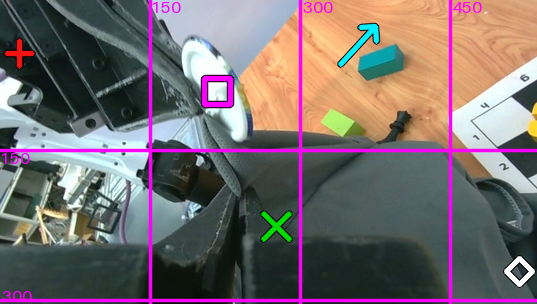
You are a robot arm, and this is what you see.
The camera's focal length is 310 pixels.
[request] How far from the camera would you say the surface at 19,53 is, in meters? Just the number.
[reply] 0.213
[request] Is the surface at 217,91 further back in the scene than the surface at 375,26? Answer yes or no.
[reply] no
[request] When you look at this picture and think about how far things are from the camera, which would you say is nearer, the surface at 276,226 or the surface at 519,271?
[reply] surface at 276,226
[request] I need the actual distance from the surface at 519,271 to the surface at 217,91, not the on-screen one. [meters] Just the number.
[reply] 0.255
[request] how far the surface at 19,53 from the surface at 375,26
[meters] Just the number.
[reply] 0.440
